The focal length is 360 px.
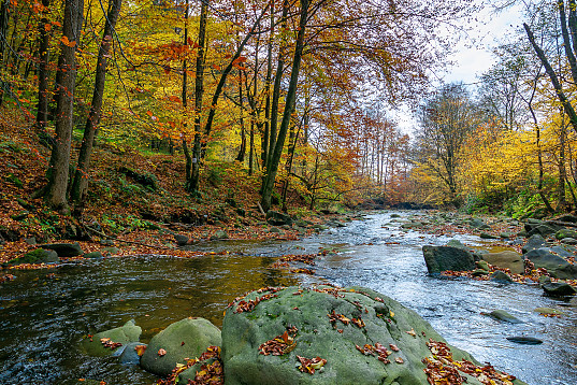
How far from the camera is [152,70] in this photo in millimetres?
15984

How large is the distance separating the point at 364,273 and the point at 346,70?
39.8ft

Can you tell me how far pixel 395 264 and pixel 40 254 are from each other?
8.76m

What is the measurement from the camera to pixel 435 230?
1842 centimetres

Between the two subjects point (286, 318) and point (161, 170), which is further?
point (161, 170)

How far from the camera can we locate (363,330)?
3.68m

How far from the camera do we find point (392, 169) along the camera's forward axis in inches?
2058

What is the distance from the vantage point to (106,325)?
4600 mm

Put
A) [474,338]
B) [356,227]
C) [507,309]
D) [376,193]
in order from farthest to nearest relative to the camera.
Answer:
[376,193] > [356,227] > [507,309] > [474,338]

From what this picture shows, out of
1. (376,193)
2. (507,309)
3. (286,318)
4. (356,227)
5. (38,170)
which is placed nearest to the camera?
(286,318)

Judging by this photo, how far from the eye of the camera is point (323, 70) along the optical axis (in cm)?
1862

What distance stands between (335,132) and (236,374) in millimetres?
20697

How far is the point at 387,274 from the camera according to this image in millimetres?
8680

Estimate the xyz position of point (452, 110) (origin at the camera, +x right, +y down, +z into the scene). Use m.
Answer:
(14.27, -7.19, 34.07)

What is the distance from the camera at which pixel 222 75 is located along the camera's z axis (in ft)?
52.7

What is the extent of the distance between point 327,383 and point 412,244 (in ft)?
37.2

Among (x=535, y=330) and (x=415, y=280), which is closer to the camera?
(x=535, y=330)

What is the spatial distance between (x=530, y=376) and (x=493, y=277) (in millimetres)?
4910

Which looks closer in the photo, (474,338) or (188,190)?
(474,338)

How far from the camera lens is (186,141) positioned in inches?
606

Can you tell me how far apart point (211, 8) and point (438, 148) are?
117 ft

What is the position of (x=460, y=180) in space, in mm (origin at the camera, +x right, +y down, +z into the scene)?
(15293, -1023, 34623)

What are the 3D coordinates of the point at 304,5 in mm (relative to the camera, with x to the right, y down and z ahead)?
(582, -8068, 16162)
